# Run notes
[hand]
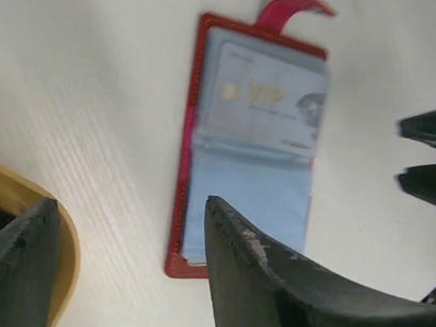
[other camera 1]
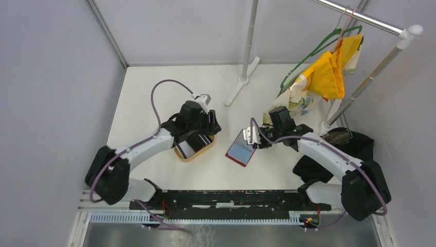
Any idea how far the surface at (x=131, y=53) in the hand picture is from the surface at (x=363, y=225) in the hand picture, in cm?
22 cm
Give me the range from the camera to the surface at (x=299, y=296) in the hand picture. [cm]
7 cm
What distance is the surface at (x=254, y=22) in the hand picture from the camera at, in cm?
29 cm
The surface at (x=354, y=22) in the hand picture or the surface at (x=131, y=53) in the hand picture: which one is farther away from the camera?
the surface at (x=354, y=22) in the hand picture
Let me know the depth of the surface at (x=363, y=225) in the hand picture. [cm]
37 cm
